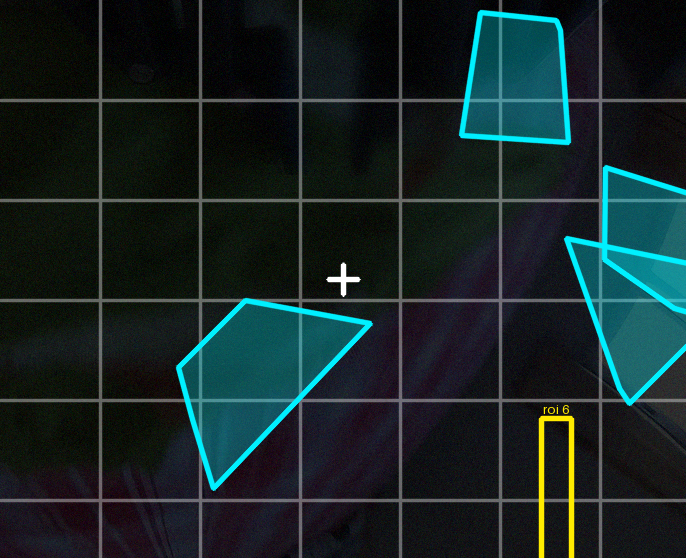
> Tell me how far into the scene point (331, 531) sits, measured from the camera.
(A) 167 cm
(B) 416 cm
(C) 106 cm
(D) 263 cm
(C) 106 cm
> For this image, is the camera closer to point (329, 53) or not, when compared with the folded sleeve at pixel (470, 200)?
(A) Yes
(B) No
(A) Yes
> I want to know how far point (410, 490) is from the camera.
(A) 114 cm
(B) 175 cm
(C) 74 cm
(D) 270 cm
(B) 175 cm
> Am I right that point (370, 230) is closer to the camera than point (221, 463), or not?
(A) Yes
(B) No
(A) Yes
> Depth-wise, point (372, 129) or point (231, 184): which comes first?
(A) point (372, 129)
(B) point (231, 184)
(A) point (372, 129)
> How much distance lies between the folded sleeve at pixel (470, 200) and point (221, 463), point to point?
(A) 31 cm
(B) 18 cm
(A) 31 cm
